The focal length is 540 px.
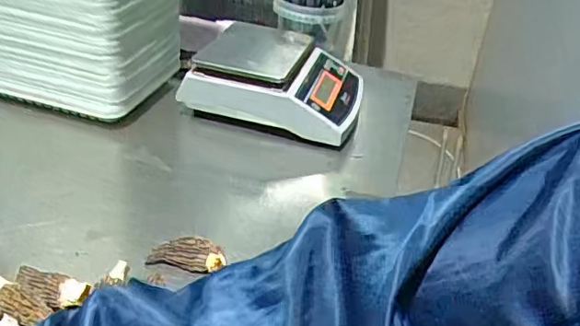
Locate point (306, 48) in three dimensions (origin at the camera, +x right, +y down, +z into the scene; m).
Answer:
(0.026, -0.182, 0.850)

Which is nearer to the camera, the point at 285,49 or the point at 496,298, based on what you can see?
the point at 496,298

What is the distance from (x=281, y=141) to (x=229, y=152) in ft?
0.253

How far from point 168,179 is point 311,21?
347 millimetres

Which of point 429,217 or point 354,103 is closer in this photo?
point 429,217

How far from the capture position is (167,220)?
0.610 meters

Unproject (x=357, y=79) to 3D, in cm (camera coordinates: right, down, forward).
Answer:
(10.9, -13.4, 86.0)

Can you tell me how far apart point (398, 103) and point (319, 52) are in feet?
0.499

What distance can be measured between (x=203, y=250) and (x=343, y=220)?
0.299 meters

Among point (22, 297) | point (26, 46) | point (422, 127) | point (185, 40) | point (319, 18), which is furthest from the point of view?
point (422, 127)

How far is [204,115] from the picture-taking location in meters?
0.791

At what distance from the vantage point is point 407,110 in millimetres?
885

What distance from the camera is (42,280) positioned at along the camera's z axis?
47.9 centimetres

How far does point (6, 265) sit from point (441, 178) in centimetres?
158.9

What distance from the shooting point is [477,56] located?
210.6 cm

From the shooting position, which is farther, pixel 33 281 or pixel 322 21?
pixel 322 21

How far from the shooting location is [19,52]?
72.5cm

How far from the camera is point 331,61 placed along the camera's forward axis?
864mm

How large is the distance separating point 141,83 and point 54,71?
0.389 ft

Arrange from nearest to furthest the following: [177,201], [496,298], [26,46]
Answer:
[496,298] < [177,201] < [26,46]

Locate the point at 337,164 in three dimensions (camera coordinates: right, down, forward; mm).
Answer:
(67, 2, 757)

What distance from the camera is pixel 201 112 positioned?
2.576ft

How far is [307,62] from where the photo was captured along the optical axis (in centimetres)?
86.7
